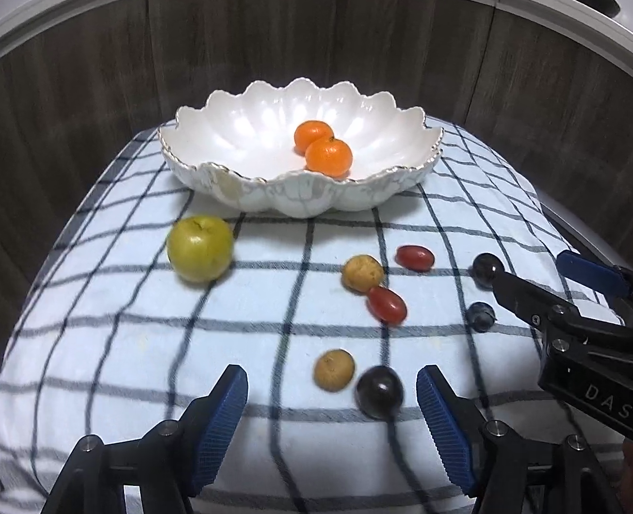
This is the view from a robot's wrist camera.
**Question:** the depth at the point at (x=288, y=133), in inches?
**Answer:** 14.4 inches

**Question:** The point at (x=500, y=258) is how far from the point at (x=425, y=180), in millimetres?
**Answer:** 128 millimetres

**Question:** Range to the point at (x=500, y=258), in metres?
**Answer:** 0.233 metres

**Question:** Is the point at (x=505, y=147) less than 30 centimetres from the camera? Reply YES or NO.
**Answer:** NO

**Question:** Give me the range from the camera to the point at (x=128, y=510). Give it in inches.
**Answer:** 3.6 inches

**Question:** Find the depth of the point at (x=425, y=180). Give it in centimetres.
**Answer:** 31.6 centimetres

